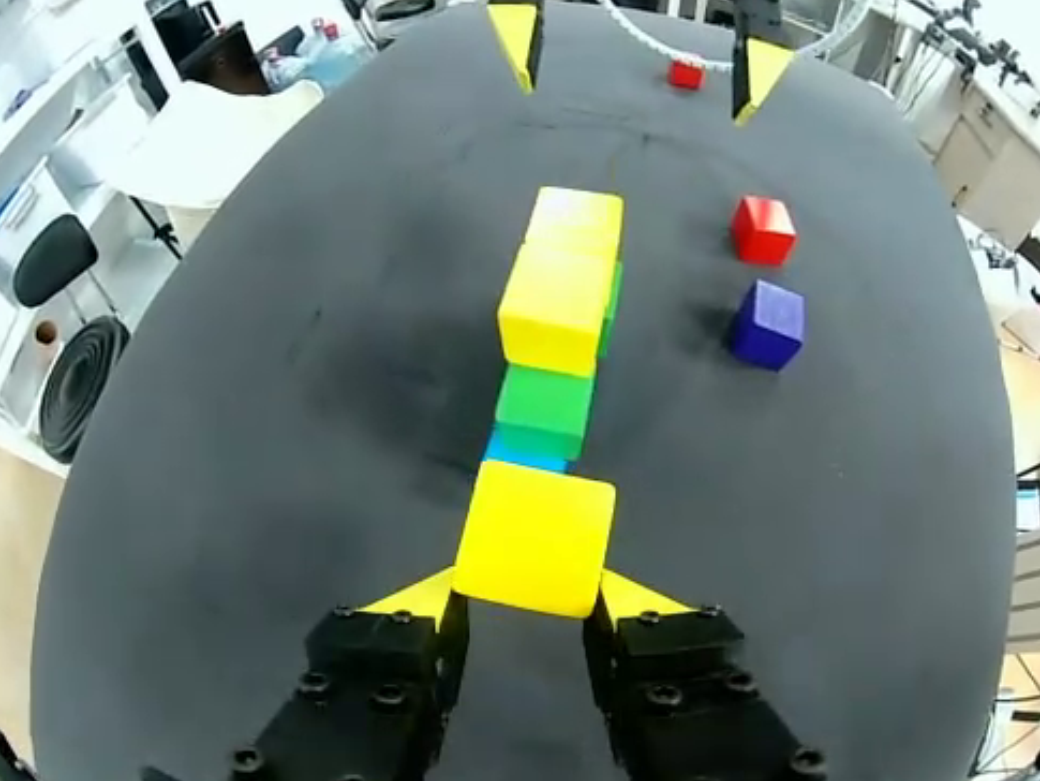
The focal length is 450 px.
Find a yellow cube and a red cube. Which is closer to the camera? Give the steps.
Yellow cube: at (537, 537), depth ≈ 9.4 cm
Red cube: at (762, 228), depth ≈ 22.6 cm
Comparison: 9.4 < 22.6
Closer: yellow cube
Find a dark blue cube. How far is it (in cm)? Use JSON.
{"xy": [766, 322], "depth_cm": 19.8}
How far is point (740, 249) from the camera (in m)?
0.25
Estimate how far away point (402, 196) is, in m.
0.29
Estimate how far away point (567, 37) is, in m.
0.41
